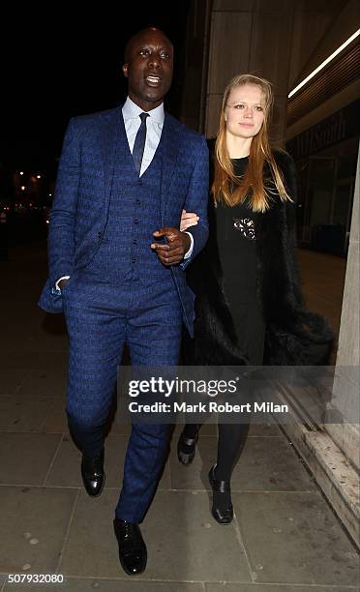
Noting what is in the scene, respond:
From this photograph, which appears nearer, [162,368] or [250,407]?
[162,368]

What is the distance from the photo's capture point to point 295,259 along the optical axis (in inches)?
108

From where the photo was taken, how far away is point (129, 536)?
2521mm

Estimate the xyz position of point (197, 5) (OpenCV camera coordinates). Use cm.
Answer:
(47, -761, 1289)

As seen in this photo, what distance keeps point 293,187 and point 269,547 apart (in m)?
1.99

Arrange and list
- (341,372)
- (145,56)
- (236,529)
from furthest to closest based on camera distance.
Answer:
(341,372), (236,529), (145,56)

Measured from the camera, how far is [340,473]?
3082 mm

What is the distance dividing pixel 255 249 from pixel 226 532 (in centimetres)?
161

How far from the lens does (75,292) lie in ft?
7.77

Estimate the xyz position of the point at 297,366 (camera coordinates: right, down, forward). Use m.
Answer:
(0.70, 0.42, 2.94)

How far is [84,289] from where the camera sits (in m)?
2.36

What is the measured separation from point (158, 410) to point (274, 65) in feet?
23.6

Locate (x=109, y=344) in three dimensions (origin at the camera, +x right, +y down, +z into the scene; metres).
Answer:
(-0.35, 0.25, 2.48)

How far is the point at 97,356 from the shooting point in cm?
245

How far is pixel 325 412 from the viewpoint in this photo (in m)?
3.65

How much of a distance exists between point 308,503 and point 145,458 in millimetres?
1286

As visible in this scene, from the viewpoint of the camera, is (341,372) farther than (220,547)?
Yes

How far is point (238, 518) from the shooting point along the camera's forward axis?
2.94 m

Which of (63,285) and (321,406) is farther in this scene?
(321,406)

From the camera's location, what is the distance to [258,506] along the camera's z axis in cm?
307

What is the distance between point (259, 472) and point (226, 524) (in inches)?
26.5

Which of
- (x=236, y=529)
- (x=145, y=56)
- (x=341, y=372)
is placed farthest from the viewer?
(x=341, y=372)

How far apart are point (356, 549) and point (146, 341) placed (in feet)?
5.39
